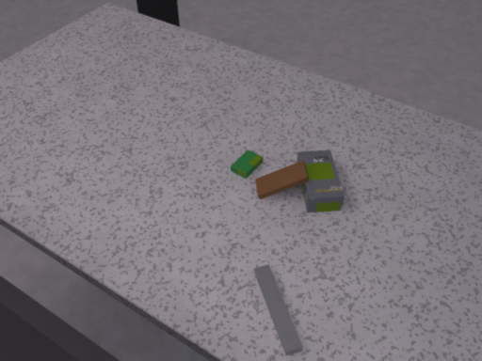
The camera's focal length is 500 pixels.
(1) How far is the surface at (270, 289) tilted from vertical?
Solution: ~90°
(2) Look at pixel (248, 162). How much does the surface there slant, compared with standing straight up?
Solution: ~89°
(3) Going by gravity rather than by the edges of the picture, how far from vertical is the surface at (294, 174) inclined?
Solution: ~65°
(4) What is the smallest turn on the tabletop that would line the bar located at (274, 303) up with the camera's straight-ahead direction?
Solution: ~17°
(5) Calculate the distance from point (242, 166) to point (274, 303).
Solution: ~308 millimetres
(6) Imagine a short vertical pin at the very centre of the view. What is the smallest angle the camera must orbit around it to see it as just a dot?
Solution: ~45°
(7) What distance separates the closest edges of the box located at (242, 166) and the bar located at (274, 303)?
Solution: ~216 millimetres
